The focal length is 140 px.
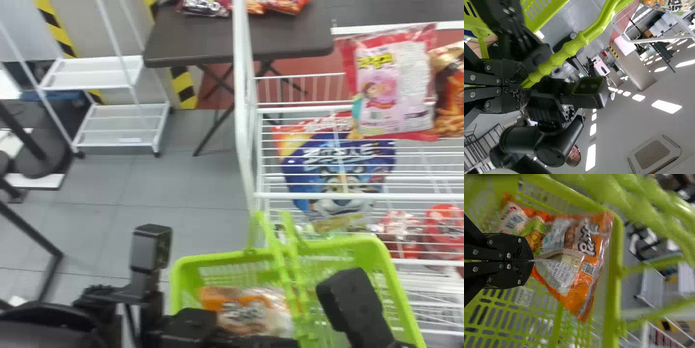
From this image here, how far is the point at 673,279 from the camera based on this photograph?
6.314 ft

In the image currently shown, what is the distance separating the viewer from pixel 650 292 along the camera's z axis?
1.829 meters

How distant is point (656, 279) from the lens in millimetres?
1938

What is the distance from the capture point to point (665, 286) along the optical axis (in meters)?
1.921

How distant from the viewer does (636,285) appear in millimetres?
1842

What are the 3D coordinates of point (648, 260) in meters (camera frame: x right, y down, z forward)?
(1.004, 0.009, 2.107)

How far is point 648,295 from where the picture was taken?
179.8cm

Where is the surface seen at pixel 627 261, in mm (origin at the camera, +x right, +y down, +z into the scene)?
(626, 13, 1896)

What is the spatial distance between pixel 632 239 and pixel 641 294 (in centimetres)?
83.3

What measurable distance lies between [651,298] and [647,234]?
1.081 m

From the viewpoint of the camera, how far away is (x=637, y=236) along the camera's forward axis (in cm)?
220.7

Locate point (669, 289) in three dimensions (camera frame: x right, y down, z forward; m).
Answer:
(1.153, 0.386, 1.839)

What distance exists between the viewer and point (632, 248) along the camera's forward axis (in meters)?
2.017

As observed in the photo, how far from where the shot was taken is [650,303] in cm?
173.1
